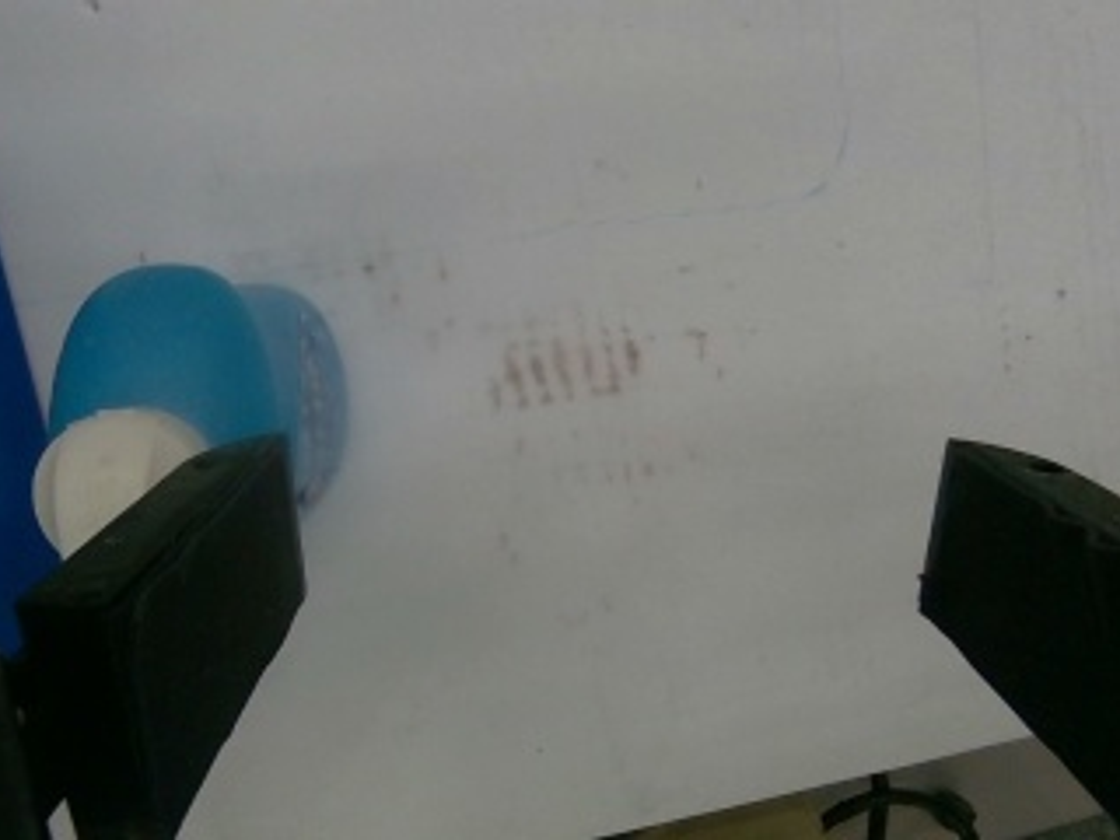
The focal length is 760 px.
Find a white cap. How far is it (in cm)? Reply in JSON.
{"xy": [120, 446], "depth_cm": 14.8}
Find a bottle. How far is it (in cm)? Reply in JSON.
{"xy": [197, 369], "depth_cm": 17.4}
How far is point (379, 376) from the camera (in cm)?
34.2
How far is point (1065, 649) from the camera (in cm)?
7.5
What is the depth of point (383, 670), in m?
0.358
